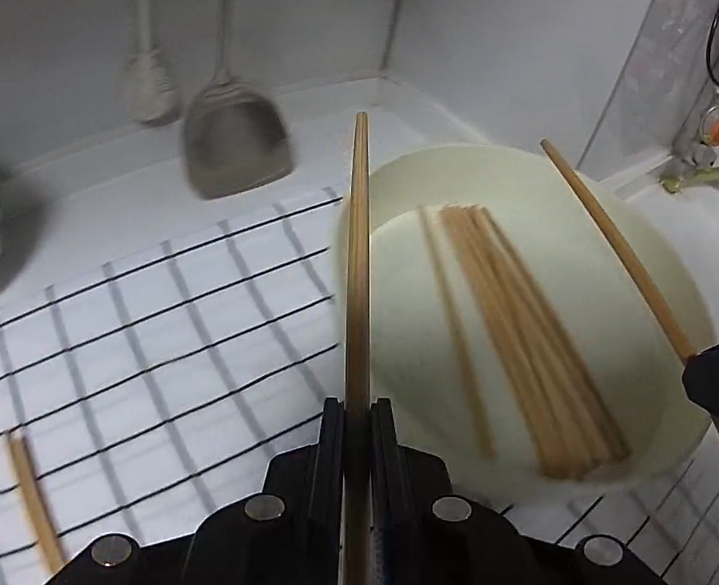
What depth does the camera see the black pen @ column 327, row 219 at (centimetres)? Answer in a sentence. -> There isn't a black pen in this view.
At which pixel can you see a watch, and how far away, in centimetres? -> I don't see a watch.
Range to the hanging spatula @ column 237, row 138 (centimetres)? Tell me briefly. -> Somewhere near 37.5 cm.
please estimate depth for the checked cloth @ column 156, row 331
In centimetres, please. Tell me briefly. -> About 31.4 cm.
